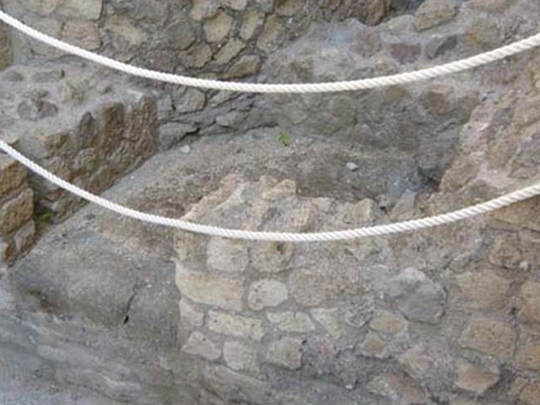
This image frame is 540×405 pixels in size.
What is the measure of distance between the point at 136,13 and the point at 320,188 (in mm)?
1138

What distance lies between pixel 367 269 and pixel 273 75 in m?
1.79

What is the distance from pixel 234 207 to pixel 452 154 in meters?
1.54

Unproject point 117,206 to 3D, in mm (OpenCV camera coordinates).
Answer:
(-492, 12, 2398)

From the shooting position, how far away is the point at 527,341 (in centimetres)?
211

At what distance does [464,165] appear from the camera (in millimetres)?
2437

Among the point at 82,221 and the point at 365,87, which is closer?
the point at 365,87

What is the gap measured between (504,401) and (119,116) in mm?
1980

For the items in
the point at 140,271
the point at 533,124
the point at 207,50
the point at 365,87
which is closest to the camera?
the point at 365,87

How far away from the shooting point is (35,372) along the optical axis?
299 centimetres

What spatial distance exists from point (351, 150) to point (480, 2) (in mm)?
919

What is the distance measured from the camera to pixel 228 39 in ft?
11.7

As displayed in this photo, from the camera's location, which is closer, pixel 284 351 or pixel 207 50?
pixel 284 351

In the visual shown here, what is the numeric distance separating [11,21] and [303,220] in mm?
1152

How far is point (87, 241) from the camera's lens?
9.86 feet

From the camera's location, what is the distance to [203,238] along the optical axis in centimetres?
231

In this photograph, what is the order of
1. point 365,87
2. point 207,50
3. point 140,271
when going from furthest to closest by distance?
point 207,50, point 140,271, point 365,87

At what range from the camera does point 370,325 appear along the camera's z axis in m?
2.27

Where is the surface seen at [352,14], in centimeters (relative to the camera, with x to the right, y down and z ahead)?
(46, -105, 418)

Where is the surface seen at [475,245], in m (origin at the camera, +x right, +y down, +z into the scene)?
(0.56, 0.11, 2.07)

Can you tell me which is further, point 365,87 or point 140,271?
point 140,271

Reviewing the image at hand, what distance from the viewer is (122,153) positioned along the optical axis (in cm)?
342

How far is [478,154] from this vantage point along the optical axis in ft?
8.11
